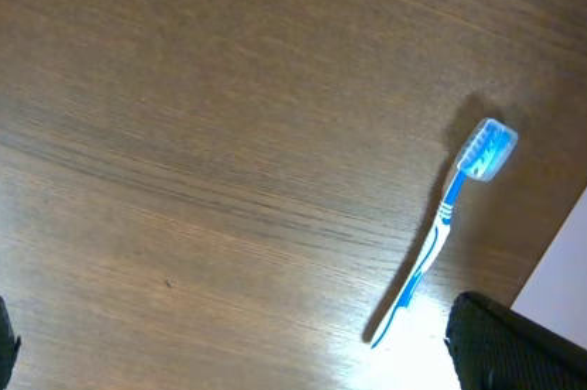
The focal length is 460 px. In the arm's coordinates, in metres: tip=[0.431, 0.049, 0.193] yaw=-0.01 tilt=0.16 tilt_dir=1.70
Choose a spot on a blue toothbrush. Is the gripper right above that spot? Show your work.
Blue toothbrush: pixel (487, 147)
Where the gripper would land: (242, 115)
Gap right in the image ≈ 0.149 m
Gap up in the image ≈ -0.015 m
Image right, in the arm's axes = (cos(yaw), sin(yaw)) = (cos(-0.01), sin(-0.01)) = (1.000, -0.010)
Image up, in the arm's axes = (-sin(yaw), cos(yaw)) = (0.010, 1.000)
Move = gap right × image right + gap up × image up = 0.149 × (1.000, -0.010) + (-0.015) × (0.010, 1.000) = (0.149, -0.016) m
Goal = tip + move = (0.431, 0.049) + (0.149, -0.016) = (0.580, 0.033) m
Length of the move = √(0.149² + (-0.016)²) = 0.150 m
Lined up (within 0.02 m)? 0.150 ≥ 0.02, so no
